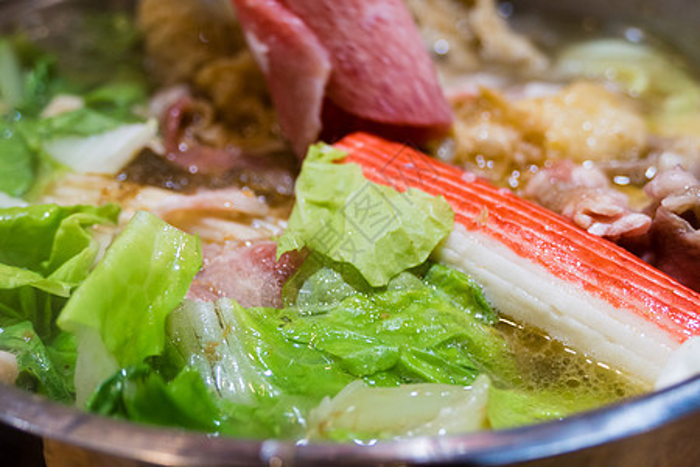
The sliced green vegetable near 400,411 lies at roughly 21.0 centimeters from the camera.
